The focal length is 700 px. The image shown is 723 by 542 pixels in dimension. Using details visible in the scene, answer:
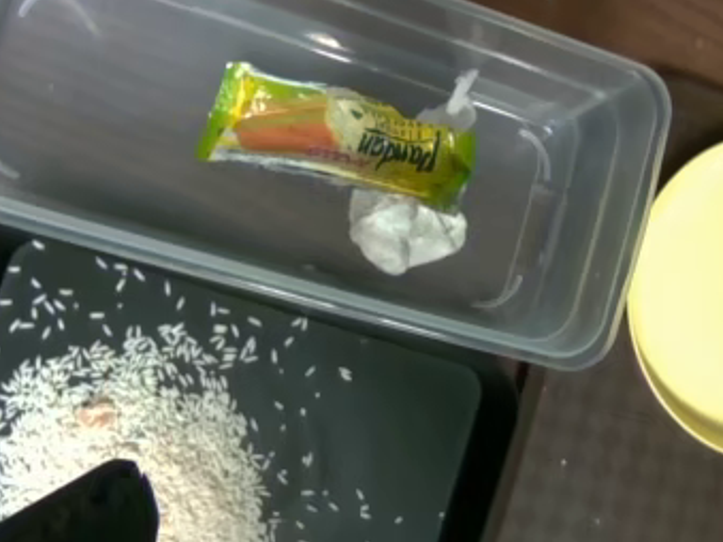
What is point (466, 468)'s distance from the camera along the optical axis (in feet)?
1.23

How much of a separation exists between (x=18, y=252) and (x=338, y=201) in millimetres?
160

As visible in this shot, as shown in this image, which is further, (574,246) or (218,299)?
(218,299)

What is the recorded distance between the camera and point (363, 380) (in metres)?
0.37

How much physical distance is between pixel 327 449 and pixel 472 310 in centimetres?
10.6

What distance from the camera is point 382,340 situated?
0.37 metres

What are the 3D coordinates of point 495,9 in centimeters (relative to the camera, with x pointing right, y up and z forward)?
(7.6, 14.8, 38.2)

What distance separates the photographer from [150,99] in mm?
370

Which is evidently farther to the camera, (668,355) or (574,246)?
(668,355)

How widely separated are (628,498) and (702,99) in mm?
236

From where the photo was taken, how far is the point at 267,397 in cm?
37.1

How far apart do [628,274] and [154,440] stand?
246 mm

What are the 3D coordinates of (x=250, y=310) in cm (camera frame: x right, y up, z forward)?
(-5.6, -2.0, 37.1)

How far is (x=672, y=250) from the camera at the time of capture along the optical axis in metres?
0.38

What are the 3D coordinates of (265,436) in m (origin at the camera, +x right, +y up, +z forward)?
(-0.048, -0.085, 0.371)

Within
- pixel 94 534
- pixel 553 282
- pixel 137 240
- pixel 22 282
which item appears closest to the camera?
pixel 94 534

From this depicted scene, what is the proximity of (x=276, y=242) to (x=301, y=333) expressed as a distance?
0.164 feet

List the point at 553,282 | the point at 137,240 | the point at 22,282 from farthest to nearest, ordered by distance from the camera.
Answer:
1. the point at 22,282
2. the point at 553,282
3. the point at 137,240

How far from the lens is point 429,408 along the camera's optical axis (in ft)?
1.23

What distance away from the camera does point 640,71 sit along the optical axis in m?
0.27

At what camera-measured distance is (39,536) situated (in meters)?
0.08

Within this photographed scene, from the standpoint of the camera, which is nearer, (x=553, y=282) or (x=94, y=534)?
(x=94, y=534)

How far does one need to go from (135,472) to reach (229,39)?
0.31 meters
